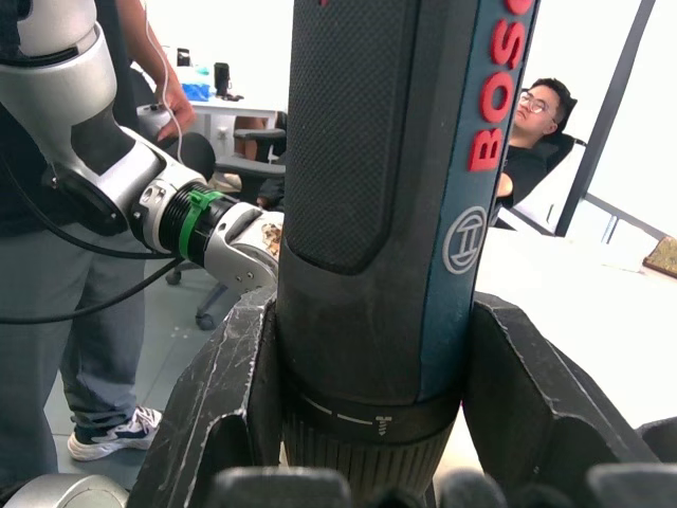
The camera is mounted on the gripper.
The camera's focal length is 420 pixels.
**Depth to the point at [568, 394], please.
[a] 5.9 centimetres
[b] 11.2 centimetres
[c] 21.1 centimetres
[d] 3.2 centimetres**
a

**Depth to the point at [246, 264], please.
[a] 83.3 centimetres
[b] 146.6 centimetres
[c] 26.9 centimetres
[d] 47.3 centimetres**
c

**Depth to the point at [399, 409], please.
[a] 3.8 centimetres
[b] 7.3 centimetres**
b

